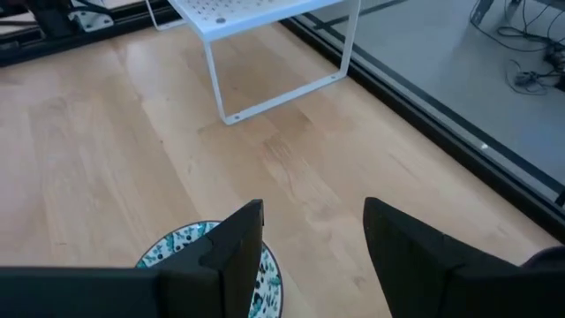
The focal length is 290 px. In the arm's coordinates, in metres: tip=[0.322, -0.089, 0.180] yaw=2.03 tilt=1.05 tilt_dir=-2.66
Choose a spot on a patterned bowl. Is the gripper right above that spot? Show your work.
Patterned bowl: pixel (271, 304)
Where the gripper would land: (303, 316)
Gap right in the picture: about -0.025 m
Gap up in the picture: about 0.001 m
Picture right, in the arm's axes = (cos(yaw), sin(yaw)) = (cos(2.03), sin(2.03)) = (-0.443, 0.896)
Picture up, in the arm's axes = (-sin(yaw), cos(yaw)) = (-0.896, -0.443)
Move = gap right * picture right + gap up * picture up = -0.025 * (-0.443, 0.896) + 0.001 * (-0.896, -0.443) = (0.010, -0.023) m
New position = tip + move = (0.322, -0.089) + (0.010, -0.023) = (0.332, -0.112) m
Distance to move = sqrt(0.010^2 + (-0.023)^2) = 0.025 m
Lined up (within 0.02 m)? 0.025 >= 0.02, so no
